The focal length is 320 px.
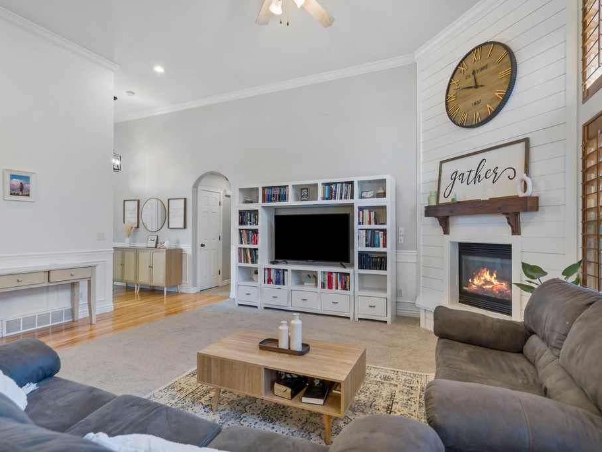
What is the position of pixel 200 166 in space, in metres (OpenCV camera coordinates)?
(-1.74, -1.05, 5.64)

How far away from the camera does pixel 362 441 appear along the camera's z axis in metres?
0.76

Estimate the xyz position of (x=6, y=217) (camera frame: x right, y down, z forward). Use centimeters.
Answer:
(-309, -9, 347)

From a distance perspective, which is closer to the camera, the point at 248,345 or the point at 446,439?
the point at 446,439

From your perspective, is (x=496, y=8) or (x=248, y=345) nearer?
(x=248, y=345)

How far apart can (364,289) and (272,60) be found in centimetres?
330

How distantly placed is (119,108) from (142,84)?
49.2 inches

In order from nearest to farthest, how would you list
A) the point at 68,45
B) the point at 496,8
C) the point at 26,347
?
the point at 26,347 → the point at 496,8 → the point at 68,45

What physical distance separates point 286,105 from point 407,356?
153 inches

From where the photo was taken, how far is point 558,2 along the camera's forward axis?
2469mm

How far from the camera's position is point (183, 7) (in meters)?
3.26

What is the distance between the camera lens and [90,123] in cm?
421

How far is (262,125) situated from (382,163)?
2070mm

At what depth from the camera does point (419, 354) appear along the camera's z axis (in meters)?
2.85

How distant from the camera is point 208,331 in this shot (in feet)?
11.7

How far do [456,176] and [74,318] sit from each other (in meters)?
4.78

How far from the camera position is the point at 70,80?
401cm

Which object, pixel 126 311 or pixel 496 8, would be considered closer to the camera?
pixel 496 8

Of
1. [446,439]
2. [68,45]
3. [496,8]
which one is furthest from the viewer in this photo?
[68,45]

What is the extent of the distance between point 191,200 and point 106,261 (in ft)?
5.72

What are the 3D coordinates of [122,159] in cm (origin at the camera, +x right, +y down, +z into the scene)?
(-350, -130, 639)

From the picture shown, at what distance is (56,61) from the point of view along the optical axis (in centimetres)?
387

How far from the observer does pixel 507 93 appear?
2.83 metres
